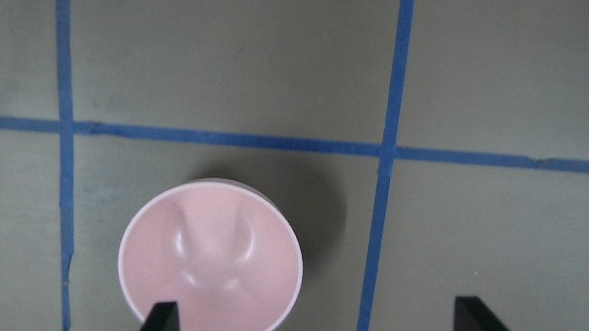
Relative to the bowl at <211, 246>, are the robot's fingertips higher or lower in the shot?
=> In the shot, the robot's fingertips appear lower than the bowl at <211, 246>.
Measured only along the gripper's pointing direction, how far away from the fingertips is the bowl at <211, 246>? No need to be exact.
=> 185mm or so.
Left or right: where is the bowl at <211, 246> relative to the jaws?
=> Left.
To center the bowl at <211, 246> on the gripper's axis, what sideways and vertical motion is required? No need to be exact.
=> Go 67mm to the left and 37mm down.
